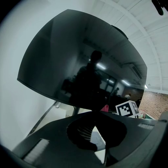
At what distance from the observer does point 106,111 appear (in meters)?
0.235

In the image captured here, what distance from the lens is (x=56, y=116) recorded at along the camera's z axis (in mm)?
1144

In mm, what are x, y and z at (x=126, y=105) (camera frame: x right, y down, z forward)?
(153, 80, 131)

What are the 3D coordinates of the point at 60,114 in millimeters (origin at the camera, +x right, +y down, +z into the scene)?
(-718, 878, 1279)

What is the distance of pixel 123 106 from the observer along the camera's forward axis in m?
0.140

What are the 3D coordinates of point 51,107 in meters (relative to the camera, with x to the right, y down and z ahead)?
(-1.030, 0.711, 1.341)

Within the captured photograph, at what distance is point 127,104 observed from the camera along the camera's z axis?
13.2 centimetres

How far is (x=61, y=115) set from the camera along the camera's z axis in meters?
1.256

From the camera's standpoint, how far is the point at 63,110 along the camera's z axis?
4.943 ft

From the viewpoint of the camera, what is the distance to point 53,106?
148.5 centimetres

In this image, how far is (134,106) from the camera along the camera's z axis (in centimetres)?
11.8
